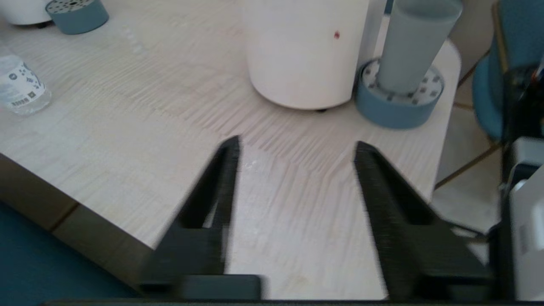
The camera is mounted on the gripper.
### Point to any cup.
414,44

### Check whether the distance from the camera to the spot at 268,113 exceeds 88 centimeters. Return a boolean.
False

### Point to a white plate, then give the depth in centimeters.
No white plate in view, so I can't say.

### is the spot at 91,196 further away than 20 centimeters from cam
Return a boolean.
True

